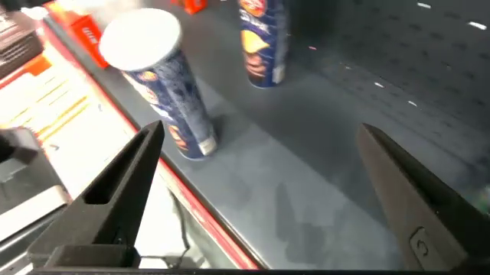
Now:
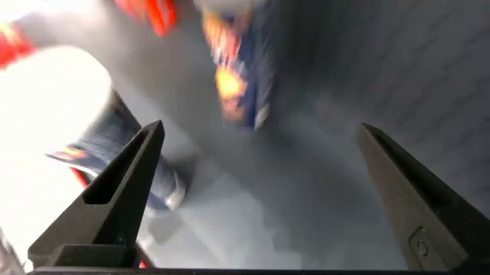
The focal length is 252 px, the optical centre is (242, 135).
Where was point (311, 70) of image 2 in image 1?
[320, 29]
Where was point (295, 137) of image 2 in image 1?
[307, 89]
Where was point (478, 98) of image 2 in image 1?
[453, 33]
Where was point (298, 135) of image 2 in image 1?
[309, 88]
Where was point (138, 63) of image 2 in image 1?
hidden
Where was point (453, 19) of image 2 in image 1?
out of view
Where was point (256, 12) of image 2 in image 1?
out of view
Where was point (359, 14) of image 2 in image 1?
out of view
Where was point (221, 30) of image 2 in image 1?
out of view
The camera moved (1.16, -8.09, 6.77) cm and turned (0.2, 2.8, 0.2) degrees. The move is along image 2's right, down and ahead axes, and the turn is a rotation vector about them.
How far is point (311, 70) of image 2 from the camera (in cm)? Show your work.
In image 1: (320, 29)
Lens distortion: small
Without the rotation = (320, 29) rotated by (-0.2, -2.8, -0.2) degrees = (306, 31)
Disparity in y = 31 - 70 = -39 px
Pixels from centre = 31 - 135 = -104 px
Depth = (focal length * move down - pixels from centre * move ahead) / disparity = (252 * (-8.09) - (-104) * 6.77) / (-39) = (-2038.68 - (-704.08)) / (-39) = -1334.6 / (-39) = 34.2 cm
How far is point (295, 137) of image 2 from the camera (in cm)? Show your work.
In image 1: (307, 89)
Lens distortion: small
Without the rotation = (307, 89) rotated by (-0.2, -2.8, -0.2) degrees = (294, 90)
Disparity in y = 90 - 137 = -47 px
Pixels from centre = 90 - 135 = -45 px
Depth = (focal length * move down - pixels from centre * move ahead) / disparity = (252 * (-8.09) - (-45) * 6.77) / (-47) = (-2038.68 - (-304.65)) / (-47) = -1734.03 / (-47) = 36.9 cm
